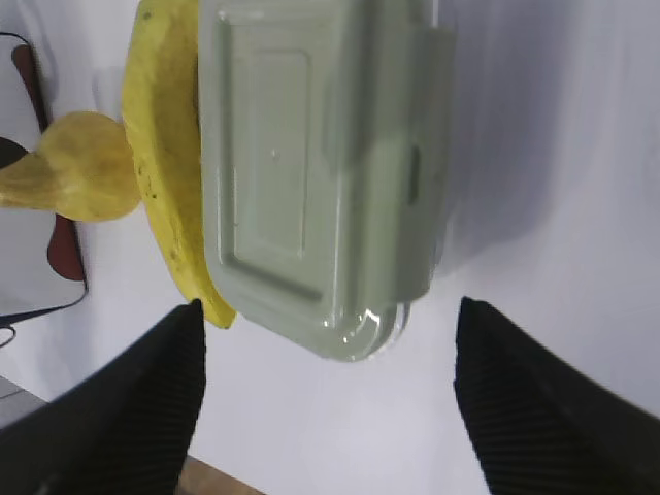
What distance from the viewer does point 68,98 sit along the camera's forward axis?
414 mm

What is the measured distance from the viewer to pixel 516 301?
0.196 m

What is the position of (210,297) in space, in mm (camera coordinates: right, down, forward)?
(-68, 39, 284)

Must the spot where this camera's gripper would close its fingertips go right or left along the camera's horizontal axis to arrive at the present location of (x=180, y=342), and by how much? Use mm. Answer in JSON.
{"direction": "left", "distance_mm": 30}

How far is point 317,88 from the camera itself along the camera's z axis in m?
0.163

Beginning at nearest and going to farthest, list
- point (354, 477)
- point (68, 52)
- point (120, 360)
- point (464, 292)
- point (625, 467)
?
1. point (625, 467)
2. point (120, 360)
3. point (464, 292)
4. point (354, 477)
5. point (68, 52)

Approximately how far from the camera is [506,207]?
7.57 inches

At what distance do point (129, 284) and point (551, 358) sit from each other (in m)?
0.367

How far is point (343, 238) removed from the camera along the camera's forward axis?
0.545 ft

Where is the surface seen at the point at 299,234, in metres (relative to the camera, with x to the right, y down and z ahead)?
(-0.012, 0.002, 0.180)

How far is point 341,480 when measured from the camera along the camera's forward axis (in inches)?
11.04

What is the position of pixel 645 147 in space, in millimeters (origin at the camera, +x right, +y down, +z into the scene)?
(98, -25, 160)

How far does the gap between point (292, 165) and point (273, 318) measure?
0.200 feet

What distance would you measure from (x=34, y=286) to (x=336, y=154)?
1.222ft

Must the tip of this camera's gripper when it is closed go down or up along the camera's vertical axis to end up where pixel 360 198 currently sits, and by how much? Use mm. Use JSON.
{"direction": "up", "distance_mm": 35}

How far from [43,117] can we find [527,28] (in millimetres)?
419

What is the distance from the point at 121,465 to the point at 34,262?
1.353ft

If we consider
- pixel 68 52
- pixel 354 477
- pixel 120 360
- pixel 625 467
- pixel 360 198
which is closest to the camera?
pixel 625 467

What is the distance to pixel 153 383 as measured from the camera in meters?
0.090

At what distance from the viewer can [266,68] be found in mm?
177

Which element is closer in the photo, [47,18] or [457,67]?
[457,67]

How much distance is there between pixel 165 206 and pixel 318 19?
0.159 meters

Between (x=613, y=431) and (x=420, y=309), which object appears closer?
(x=613, y=431)

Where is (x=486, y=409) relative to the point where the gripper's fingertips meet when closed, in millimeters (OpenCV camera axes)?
(32, 11, -19)

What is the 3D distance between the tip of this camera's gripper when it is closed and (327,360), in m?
0.156

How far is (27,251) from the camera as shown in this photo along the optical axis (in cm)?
42.4
